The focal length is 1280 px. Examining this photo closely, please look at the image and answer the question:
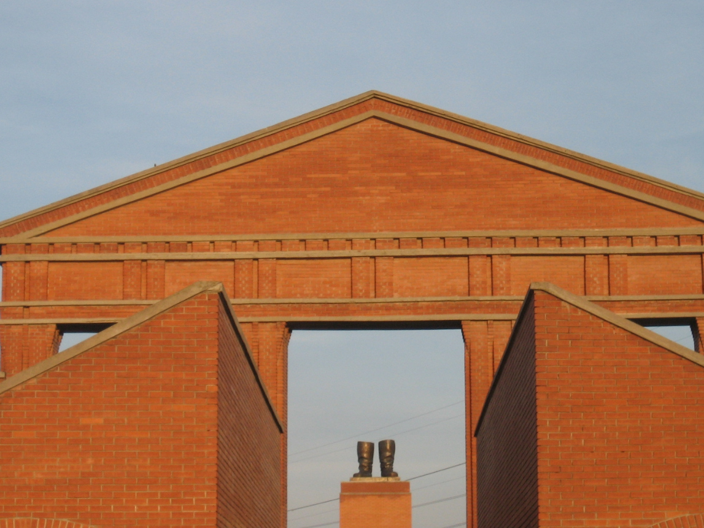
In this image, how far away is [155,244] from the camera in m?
30.8

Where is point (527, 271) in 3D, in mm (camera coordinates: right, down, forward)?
(4168, 182, 30359)

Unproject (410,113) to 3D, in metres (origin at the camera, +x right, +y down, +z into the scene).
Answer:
(1.44, -3.68, 31.38)

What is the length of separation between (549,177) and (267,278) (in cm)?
717

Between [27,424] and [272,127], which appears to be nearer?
[27,424]

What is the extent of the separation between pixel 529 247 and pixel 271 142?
265 inches

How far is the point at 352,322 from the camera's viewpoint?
30.5 meters

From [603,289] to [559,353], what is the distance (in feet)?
54.5

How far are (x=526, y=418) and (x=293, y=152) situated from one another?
17.2m

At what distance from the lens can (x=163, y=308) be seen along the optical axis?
14127mm

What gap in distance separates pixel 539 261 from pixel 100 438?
18041 millimetres

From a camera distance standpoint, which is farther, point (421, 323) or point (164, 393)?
point (421, 323)

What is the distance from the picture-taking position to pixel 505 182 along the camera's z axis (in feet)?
101

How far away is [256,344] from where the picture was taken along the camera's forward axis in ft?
99.3

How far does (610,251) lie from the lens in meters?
30.1

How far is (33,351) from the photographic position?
30278 millimetres

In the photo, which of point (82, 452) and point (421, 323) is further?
point (421, 323)

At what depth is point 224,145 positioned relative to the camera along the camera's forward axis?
30.9 m

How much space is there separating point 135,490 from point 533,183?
18.7 m

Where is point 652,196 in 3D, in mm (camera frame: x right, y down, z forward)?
(7116, -1594, 30278)

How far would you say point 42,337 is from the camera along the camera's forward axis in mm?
30307
